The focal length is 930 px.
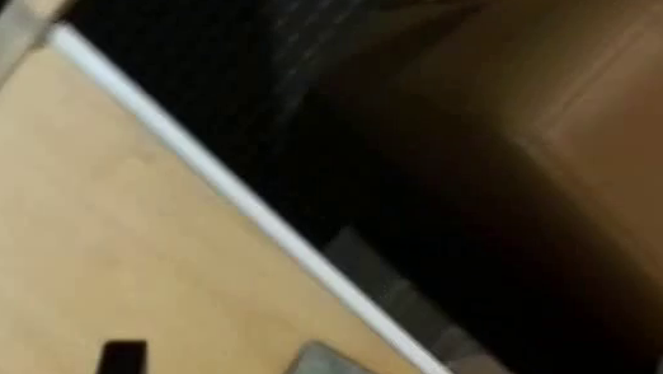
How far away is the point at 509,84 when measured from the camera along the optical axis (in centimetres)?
48.6

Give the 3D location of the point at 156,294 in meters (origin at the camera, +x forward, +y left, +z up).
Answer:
(0.440, 0.084, -0.052)

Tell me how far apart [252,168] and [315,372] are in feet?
2.24

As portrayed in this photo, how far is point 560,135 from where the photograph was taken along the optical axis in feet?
1.55

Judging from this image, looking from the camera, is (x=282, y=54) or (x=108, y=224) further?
(x=282, y=54)

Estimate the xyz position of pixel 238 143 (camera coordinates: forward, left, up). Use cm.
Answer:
(111.1, 11.2, 5.1)

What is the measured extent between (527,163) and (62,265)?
234 mm

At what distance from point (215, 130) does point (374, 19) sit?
0.23 meters

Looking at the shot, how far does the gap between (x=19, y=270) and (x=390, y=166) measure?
722mm

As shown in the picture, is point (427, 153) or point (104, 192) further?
point (427, 153)

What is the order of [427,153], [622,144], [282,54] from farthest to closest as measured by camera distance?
[282,54], [427,153], [622,144]

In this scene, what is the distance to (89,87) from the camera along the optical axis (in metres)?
0.42

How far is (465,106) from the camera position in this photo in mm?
517

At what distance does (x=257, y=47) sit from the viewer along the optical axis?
3.612 ft

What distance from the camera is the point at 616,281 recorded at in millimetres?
541

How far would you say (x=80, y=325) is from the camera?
43.8cm

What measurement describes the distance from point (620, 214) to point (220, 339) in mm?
210

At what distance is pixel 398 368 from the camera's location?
456mm

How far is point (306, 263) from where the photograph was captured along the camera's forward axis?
44.4 cm

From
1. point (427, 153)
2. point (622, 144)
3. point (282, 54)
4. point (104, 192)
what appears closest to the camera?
point (104, 192)

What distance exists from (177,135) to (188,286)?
72 mm

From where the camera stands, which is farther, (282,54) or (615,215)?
(282,54)

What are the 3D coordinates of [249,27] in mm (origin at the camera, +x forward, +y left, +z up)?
(1097, 97, 184)
